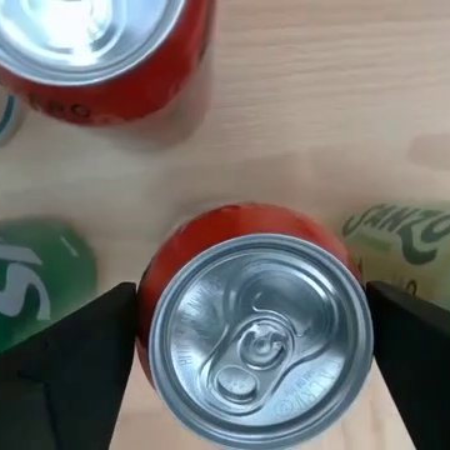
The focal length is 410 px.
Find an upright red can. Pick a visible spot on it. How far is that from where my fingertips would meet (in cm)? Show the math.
Where the fingertips would meet: pixel (257, 297), depth ≈ 10.9 cm
Upright red can: pixel (251, 331), depth ≈ 9.2 cm
Ahead = object depth − fingertip depth = 9.2 − 10.9 = -1.7 cm
Right of the fingertips ≈ -0.3 cm
Down from the fingertips ≈ 0.5 cm
Distance = √(ahead² + right² + down²) = √((-1.7)² + (-0.3)² + 0.5²) = 1.8 cm
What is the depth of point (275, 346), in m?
0.093
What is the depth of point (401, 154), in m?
0.213
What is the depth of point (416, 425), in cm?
8.3
